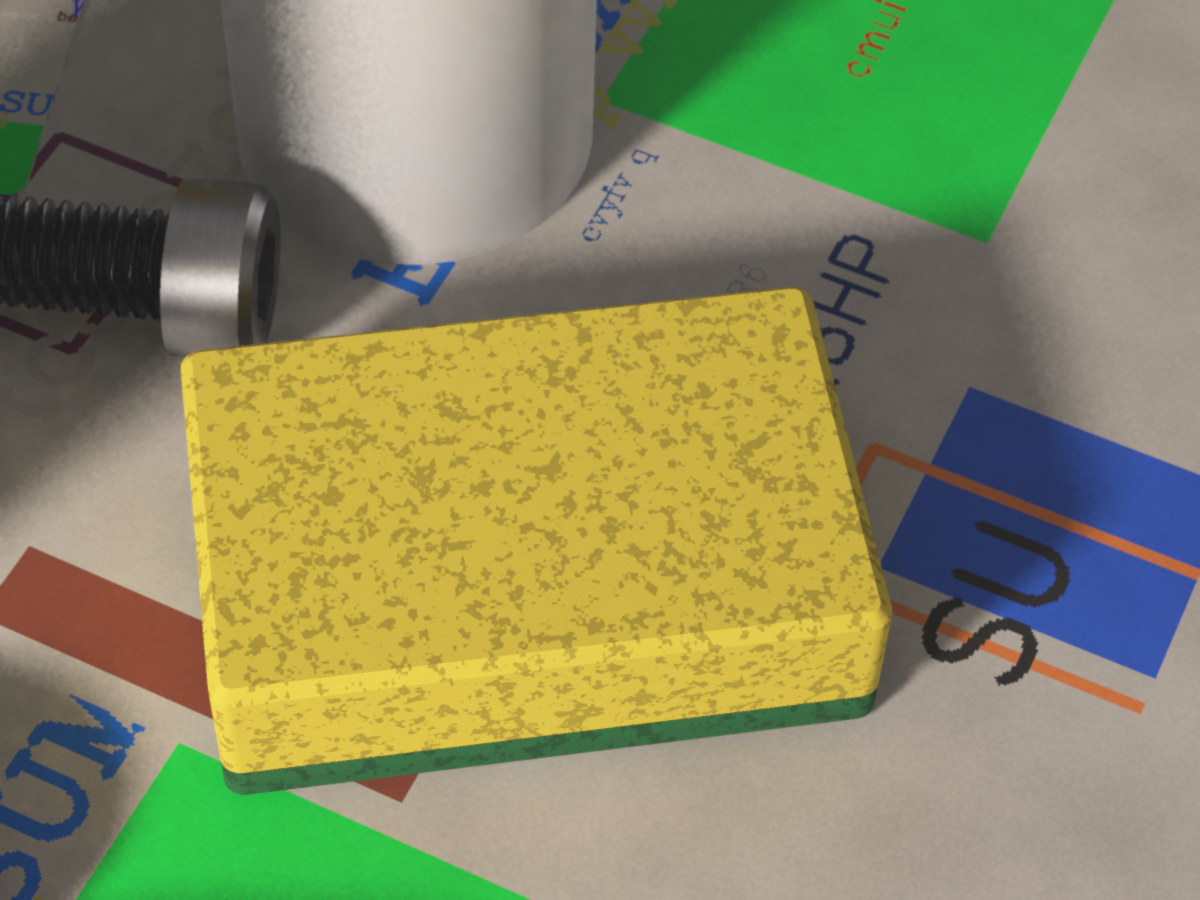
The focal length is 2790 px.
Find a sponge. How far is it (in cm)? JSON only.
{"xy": [527, 539], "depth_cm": 43.3}
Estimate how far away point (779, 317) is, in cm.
46.0
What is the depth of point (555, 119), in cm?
49.1
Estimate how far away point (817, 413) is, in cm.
44.9
